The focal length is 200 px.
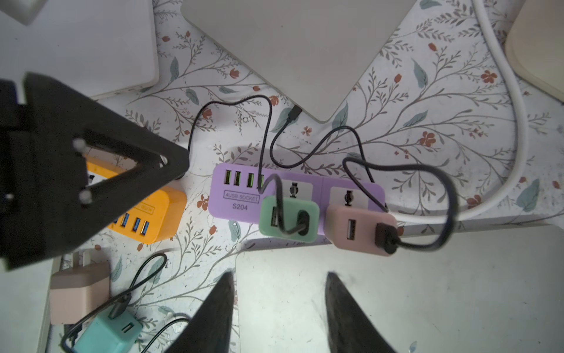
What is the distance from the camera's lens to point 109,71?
0.743ft

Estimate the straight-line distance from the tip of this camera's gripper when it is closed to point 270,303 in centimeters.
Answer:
11.6

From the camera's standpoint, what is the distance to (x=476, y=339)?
174 mm

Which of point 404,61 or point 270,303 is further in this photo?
point 404,61

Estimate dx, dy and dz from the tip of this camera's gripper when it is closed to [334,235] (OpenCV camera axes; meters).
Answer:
(0.036, -0.012, 0.038)

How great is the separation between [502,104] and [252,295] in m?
0.314

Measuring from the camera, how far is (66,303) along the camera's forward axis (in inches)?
7.45

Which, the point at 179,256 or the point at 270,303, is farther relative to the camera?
the point at 179,256

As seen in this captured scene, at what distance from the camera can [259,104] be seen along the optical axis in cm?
22.5

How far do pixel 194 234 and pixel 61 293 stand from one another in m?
0.129

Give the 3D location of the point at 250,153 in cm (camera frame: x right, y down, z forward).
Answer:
(-3.2, -2.0, 21.9)

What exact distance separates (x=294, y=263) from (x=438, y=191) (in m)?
0.161

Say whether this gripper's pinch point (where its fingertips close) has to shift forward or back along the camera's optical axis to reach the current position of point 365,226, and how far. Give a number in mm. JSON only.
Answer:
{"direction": "forward", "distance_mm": 35}

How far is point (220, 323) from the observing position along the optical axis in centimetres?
7.6

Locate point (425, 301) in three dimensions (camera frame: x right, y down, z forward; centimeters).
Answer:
(13.4, 10.9, 18.0)

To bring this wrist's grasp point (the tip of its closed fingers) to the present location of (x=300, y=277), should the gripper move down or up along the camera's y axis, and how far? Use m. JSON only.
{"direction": "down", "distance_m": 0.044}

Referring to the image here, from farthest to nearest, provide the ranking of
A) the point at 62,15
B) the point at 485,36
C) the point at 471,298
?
the point at 62,15
the point at 485,36
the point at 471,298

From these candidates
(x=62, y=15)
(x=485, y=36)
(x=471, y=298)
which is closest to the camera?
(x=471, y=298)

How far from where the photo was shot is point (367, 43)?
209 millimetres

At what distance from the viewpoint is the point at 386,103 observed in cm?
21.5

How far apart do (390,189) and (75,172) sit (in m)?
0.233

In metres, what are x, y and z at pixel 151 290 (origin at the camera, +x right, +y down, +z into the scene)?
(-0.138, 0.118, 0.212)

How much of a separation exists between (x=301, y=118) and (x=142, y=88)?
0.187m

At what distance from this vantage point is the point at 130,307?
21.2 cm

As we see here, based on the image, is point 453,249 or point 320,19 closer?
point 453,249

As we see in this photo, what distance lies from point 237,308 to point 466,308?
213 millimetres

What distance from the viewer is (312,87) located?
209 mm
